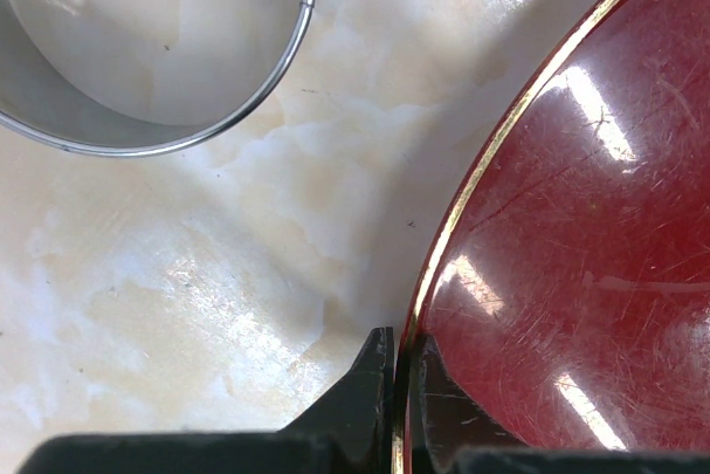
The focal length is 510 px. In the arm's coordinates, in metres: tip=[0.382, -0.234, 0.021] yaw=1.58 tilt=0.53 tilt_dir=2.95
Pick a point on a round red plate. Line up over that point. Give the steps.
Round red plate: at (655, 234)
Where the gripper would land: (399, 344)
Error right in the image ≈ 0.074 m
Error up in the image ≈ 0.031 m
Image right, in the arm's axes = (cos(yaw), sin(yaw)) = (cos(1.58), sin(1.58)) = (-0.009, 1.000)
Image up, in the arm's axes = (-sin(yaw), cos(yaw)) = (-1.000, -0.009)
Move = error right × image right + error up × image up = 0.074 × (-0.009, 1.000) + 0.031 × (-1.000, -0.009) = (-0.032, 0.074) m
New position = tip + move = (0.382, -0.234) + (-0.032, 0.074) = (0.350, -0.160) m
Length of the move = √((-0.032)² + 0.074²) = 0.081 m
Lined up to begin with (within 0.02 m)? 0.081 ≥ 0.02, so no
